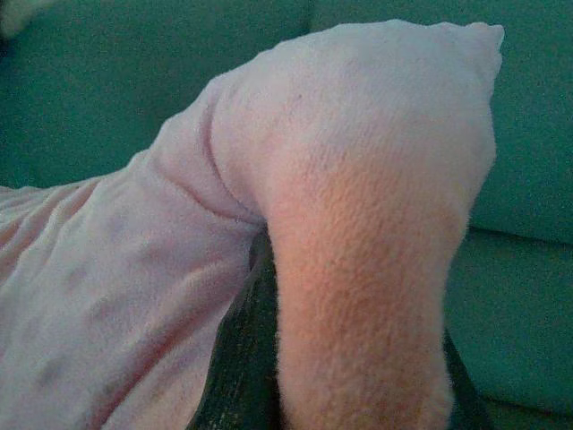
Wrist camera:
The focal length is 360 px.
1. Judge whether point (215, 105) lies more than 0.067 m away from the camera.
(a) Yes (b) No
(a) Yes
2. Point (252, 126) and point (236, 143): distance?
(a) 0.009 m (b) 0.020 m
(a) 0.009 m
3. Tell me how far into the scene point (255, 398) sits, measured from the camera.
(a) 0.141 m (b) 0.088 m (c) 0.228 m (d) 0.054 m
(d) 0.054 m
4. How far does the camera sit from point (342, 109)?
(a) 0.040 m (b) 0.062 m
(b) 0.062 m
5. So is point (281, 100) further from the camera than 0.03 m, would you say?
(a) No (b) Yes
(b) Yes
